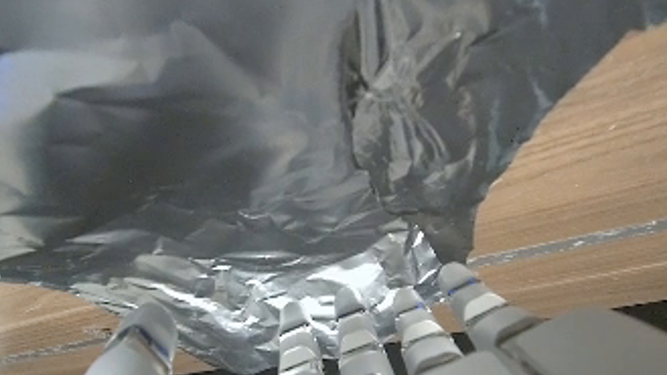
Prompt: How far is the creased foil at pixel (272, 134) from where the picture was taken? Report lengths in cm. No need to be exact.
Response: 12cm

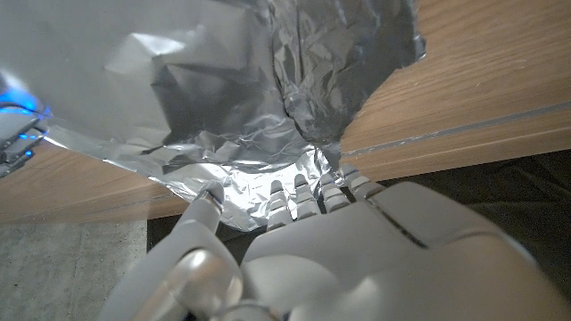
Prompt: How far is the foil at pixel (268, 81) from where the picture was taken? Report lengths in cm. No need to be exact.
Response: 10cm

